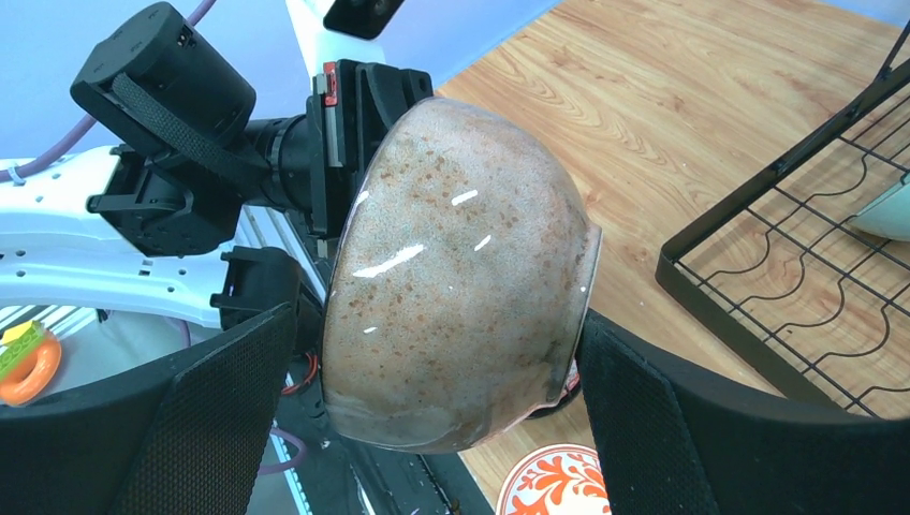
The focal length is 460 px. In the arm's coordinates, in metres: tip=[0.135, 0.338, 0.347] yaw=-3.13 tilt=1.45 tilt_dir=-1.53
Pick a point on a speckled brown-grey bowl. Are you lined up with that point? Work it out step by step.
Speckled brown-grey bowl: pixel (459, 292)
Spot straight below the gripper: (540, 460)
Offset right in the picture ≈ 0.017 m, ignoring height (the point only appears left of the landing spot because of the viewpoint)
Offset up in the picture ≈ -0.008 m, ignoring height (the point only appears above the landing spot because of the viewpoint)
Picture right, in the arm's axes = (cos(yaw), sin(yaw)) = (cos(-3.13), sin(-3.13)) = (-1.000, -0.012)
Picture up, in the arm's axes = (-sin(yaw), cos(yaw)) = (0.012, -1.000)
Move = offset right · picture right + offset up · picture up = 0.017 · (-1.000, -0.012) + (-0.008) · (0.012, -1.000) = (-0.017, 0.008) m
Goal = tip + move = (0.135, 0.338) + (-0.017, 0.008) = (0.118, 0.346) m
Length of the move = √((-0.017)² + 0.008²) = 0.019 m
Lined up (within 0.02 m)? 0.019 < 0.02, so yes
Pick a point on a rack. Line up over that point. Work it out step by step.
Rack: pixel (784, 279)
Spot straight below the gripper: (540, 460)
Offset right in the picture ≈ 0.243 m
Offset up in the picture ≈ 0.152 m
Picture right, in the arm's axes = (cos(yaw), sin(yaw)) = (cos(-3.13), sin(-3.13)) = (-1.000, -0.012)
Picture up, in the arm's axes = (-sin(yaw), cos(yaw)) = (0.012, -1.000)
Move = offset right · picture right + offset up · picture up = 0.243 · (-1.000, -0.012) + 0.152 · (0.012, -1.000) = (-0.241, -0.155) m
Goal = tip + move = (0.135, 0.338) + (-0.241, -0.155) = (-0.106, 0.183) m
Length of the move = √((-0.241)² + (-0.155)²) = 0.287 m
Lined up before the move (within 0.02 m)? 0.287 ≥ 0.02, so no
